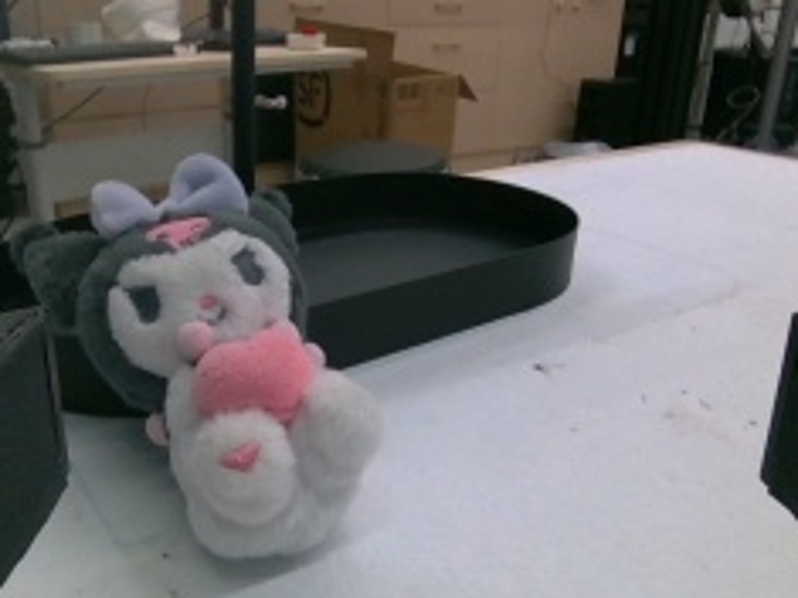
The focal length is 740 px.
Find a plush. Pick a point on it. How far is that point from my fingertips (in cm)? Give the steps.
Where the fingertips would meet: at (402, 347), depth ≈ 11.4 cm
Plush: at (212, 365), depth ≈ 17.5 cm
Forward = object depth - fingertip depth = 17.5 - 11.4 = 6.1 cm
Right of the fingertips ≈ -4.0 cm
Down from the fingertips ≈ 0.8 cm
Distance = √(forward² + right² + down²) = √(6.1² + (-4.0)² + 0.8²) = 7.3 cm
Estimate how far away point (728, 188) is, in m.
0.552
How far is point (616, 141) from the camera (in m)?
3.236
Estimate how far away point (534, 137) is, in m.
3.464
